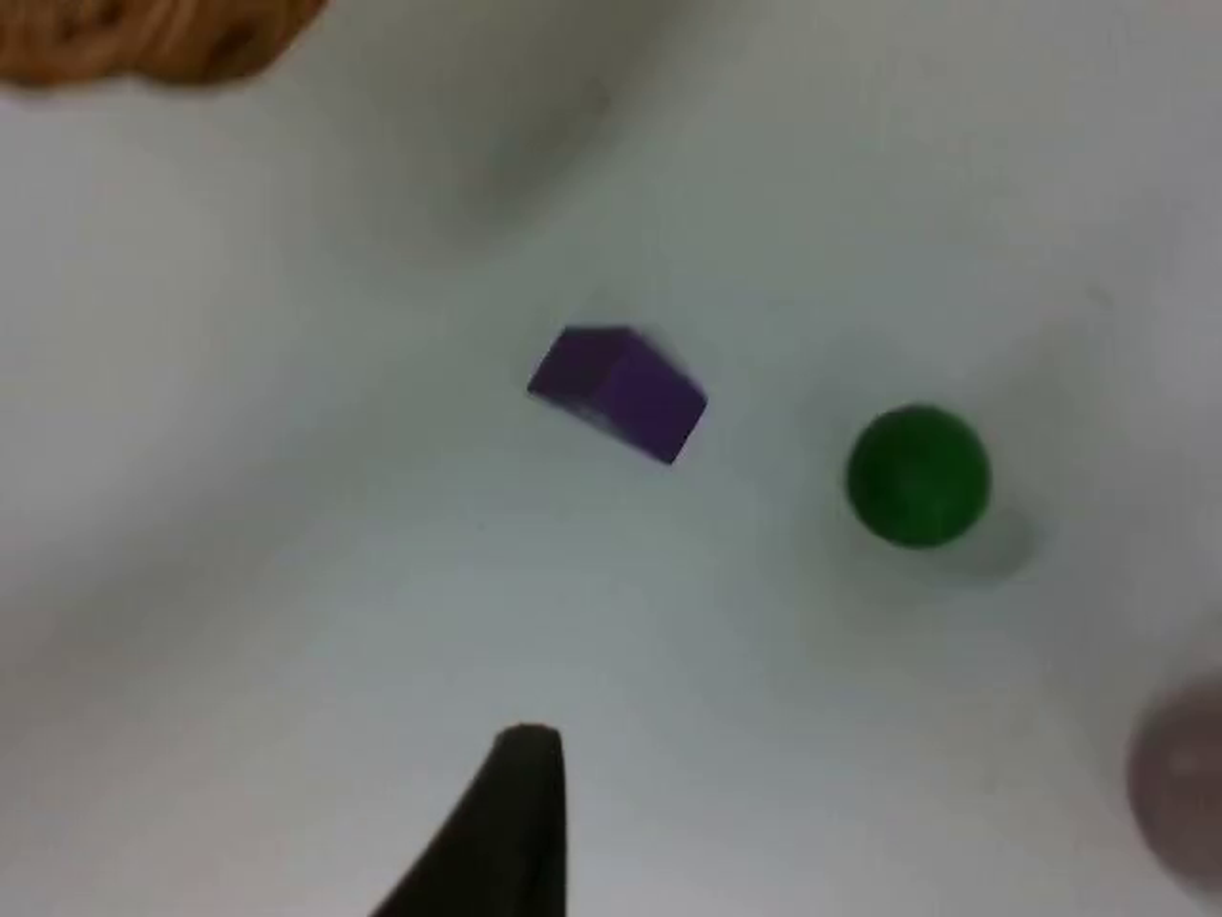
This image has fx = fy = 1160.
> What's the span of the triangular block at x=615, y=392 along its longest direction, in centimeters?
Approx. 5.7 cm.
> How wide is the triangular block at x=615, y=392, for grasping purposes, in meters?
Approx. 0.033 m.
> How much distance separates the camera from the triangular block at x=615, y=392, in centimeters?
Approx. 37.3 cm.
